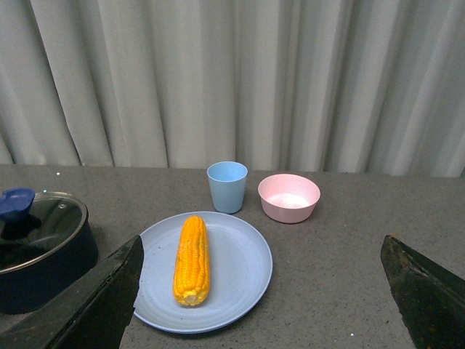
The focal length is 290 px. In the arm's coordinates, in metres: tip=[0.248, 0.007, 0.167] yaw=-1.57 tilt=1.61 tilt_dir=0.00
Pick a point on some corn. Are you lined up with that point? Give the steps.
Corn: pixel (191, 279)
Going straight down, the gripper lands: below the image
Gap right in the image ≈ -0.068 m
Gap up in the image ≈ 0.193 m
Image right, in the arm's axes = (cos(yaw), sin(yaw)) = (cos(-1.57), sin(-1.57)) = (0.001, -1.000)
Image up, in the arm's axes = (-sin(yaw), cos(yaw)) = (1.000, 0.001)
Move = gap right * image right + gap up * image up = -0.068 * (0.001, -1.000) + 0.193 * (1.000, 0.001) = (0.193, 0.068) m
Target = tip + move = (0.248, 0.007) + (0.193, 0.068) = (0.441, 0.075) m
Distance to move = sqrt(0.193^2 + 0.068^2) = 0.205 m
Lined up (within 0.02 m)? 0.205 >= 0.02, so no
